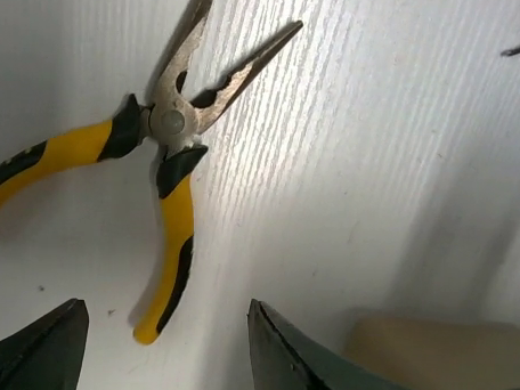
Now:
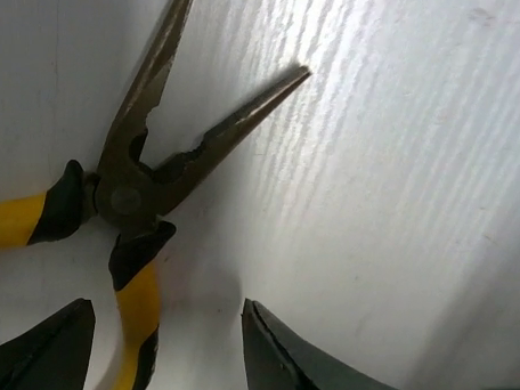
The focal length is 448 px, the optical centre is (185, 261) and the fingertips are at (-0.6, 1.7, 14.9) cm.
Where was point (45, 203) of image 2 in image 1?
[111, 127]
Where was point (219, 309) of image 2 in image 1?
[239, 224]
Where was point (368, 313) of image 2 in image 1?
[356, 222]
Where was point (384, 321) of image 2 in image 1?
[370, 229]
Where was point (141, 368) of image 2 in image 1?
[180, 272]
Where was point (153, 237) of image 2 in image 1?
[191, 153]
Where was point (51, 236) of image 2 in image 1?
[115, 154]
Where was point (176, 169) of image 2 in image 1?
[207, 100]
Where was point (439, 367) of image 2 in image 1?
[416, 271]
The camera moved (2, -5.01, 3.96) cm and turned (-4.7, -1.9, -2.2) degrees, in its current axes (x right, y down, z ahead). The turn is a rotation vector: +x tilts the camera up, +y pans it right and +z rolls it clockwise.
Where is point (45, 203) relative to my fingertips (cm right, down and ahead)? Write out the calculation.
In image 1: (111, 127)
Lens distortion: small
Corrected for the turn = (111, 127) rotated by (4.7, 1.9, 2.2) degrees = (130, 84)
Disparity in y = 84 - 203 = -119 px
Pixels from centre = 84 - 261 = -177 px
Depth = (focal length * move down - pixels from centre * move ahead) / disparity = (448 * (-5.01) - (-177) * 3.96) / (-119) = (-2244.48 - (-700.92)) / (-119) = -1543.56 / (-119) = 13.0 cm
Right of the camera = (x - centre x) * depth / focal length = (45 - 185) * 13.0 / 448 = -4.1 cm
Down from the camera = (y - centre y) * depth / focal length = (203 - 261) * 13.0 / 448 = -1.7 cm
Offset = (right, down, depth) - fingertips = (-4.1, -1.7, 13.0) - (-0.6, 1.7, 14.9) = (-3.5, -3.4, -1.9) cm
If I closed now, would that point be between the fingertips? no
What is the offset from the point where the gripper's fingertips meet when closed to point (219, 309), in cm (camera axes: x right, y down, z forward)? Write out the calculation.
In image 1: (239, 224)
Lens distortion: small
Corrected for the turn = (239, 224) rotated by (4.7, 1.9, 2.2) degrees = (257, 189)
Disparity in y = 189 - 309 = -120 px
Pixels from centre = 189 - 261 = -72 px
Depth = (focal length * move down - pixels from centre * move ahead) / disparity = (448 * (-5.01) - (-72) * 3.96) / (-120) = (-2244.48 - (-285.12)) / (-120) = -1959.36 / (-120) = 16.3 cm
Right of the camera = (x - centre x) * depth / focal length = (219 - 185) * 16.3 / 448 = 1.2 cm
Down from the camera = (y - centre y) * depth / focal length = (309 - 261) * 16.3 / 448 = 1.7 cm
Offset = (right, down, depth) - fingertips = (1.2, 1.7, 16.3) - (-0.6, 1.7, 14.9) = (1.8, 0.0, 1.4) cm
If I closed now, would that point be between the fingertips? maybe
